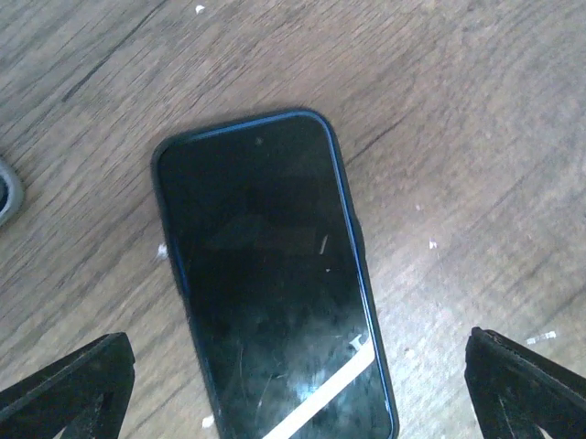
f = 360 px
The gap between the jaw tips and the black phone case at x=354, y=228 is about 6.5 centimetres.
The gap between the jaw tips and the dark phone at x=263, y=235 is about 6.0 centimetres.
